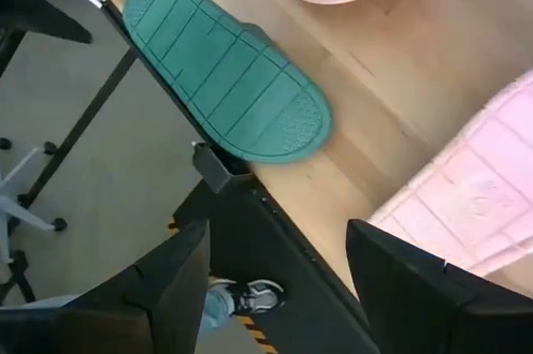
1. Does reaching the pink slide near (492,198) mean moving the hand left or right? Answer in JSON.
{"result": "right"}
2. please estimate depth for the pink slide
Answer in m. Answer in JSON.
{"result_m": 0.232}
